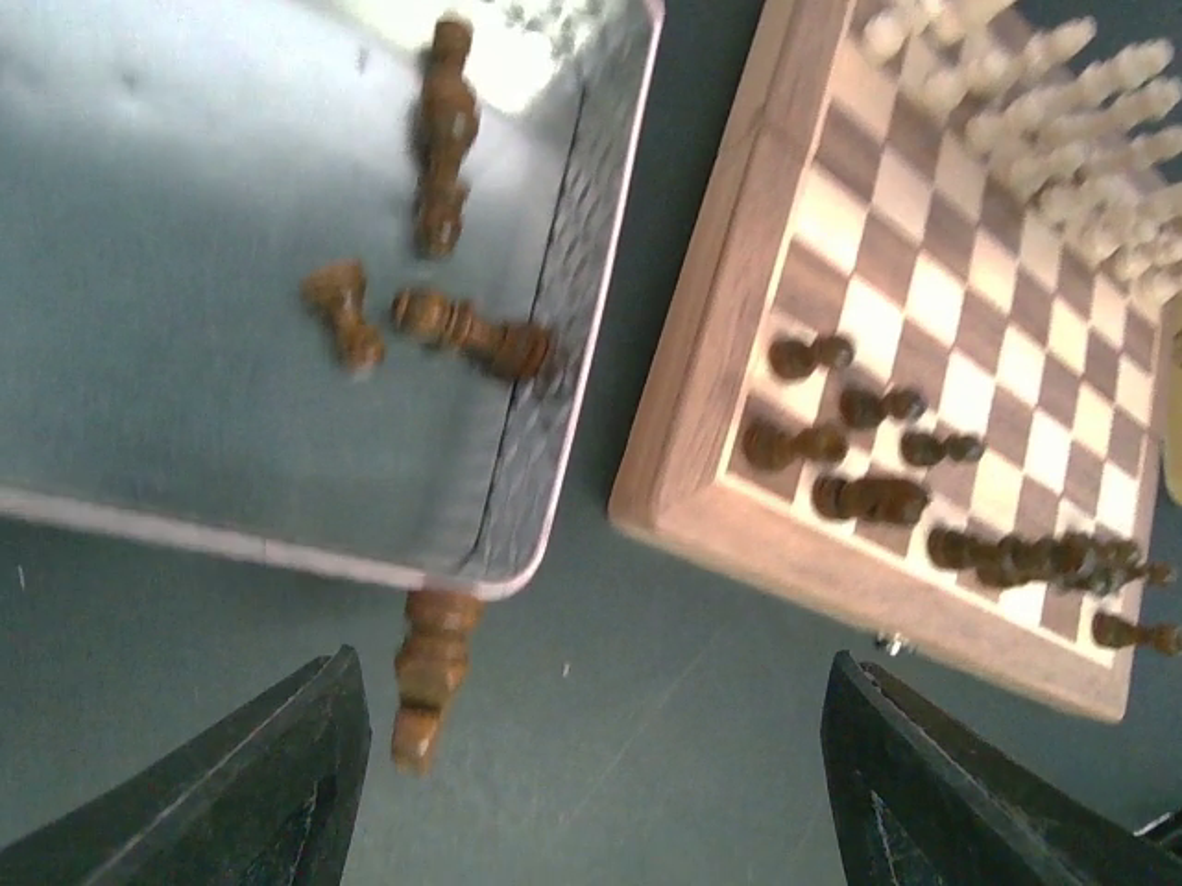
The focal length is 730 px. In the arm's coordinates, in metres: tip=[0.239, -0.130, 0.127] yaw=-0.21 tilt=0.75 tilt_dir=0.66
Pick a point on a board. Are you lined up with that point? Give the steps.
Board: pixel (852, 220)
Going straight down, the gripper lands at: (436, 632)
Error right in the image ≈ 0.160 m
Error up in the image ≈ 0.133 m
Image right, in the arm's axes = (cos(yaw), sin(yaw)) = (cos(-0.21), sin(-0.21)) = (0.978, -0.208)
Image up, in the arm's axes = (-sin(yaw), cos(yaw)) = (0.208, 0.978)
Move = error right × image right + error up × image up = 0.160 × (0.978, -0.208) + 0.133 × (0.208, 0.978) = (0.184, 0.097) m
Target = tip + move = (0.239, -0.130) + (0.184, 0.097) = (0.423, -0.033) m
Length of the move = √(0.184² + 0.097²) = 0.208 m
Lined up (within 0.02 m)? 0.208 ≥ 0.02, so no
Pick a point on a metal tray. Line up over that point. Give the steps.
Metal tray: pixel (204, 152)
Going straight down, the gripper lands at: (436, 632)
Error right in the image ≈ -0.048 m
Error up in the image ≈ 0.116 m
Image right, in the arm's axes = (cos(yaw), sin(yaw)) = (cos(-0.21), sin(-0.21)) = (0.978, -0.208)
Image up, in the arm's axes = (-sin(yaw), cos(yaw)) = (0.208, 0.978)
Move = error right × image right + error up × image up = -0.048 × (0.978, -0.208) + 0.116 × (0.208, 0.978) = (-0.023, 0.123) m
Target = tip + move = (0.239, -0.130) + (-0.023, 0.123) = (0.216, -0.007) m
Length of the move = √((-0.023)² + 0.123²) = 0.125 m
Already lined up (within 0.02 m)? 0.125 ≥ 0.02, so no
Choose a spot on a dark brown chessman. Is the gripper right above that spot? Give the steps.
Dark brown chessman: pixel (510, 349)
Going straight down, the gripper lands at: (436, 632)
Error right in the image ≈ 0.030 m
Error up in the image ≈ 0.071 m
Image right, in the arm's axes = (cos(yaw), sin(yaw)) = (cos(-0.21), sin(-0.21)) = (0.978, -0.208)
Image up, in the arm's axes = (-sin(yaw), cos(yaw)) = (0.208, 0.978)
Move = error right × image right + error up × image up = 0.030 × (0.978, -0.208) + 0.071 × (0.208, 0.978) = (0.044, 0.063) m
Target = tip + move = (0.239, -0.130) + (0.044, 0.063) = (0.283, -0.067) m
Length of the move = √(0.044² + 0.063²) = 0.077 m
Lined up (within 0.02 m)? 0.077 ≥ 0.02, so no
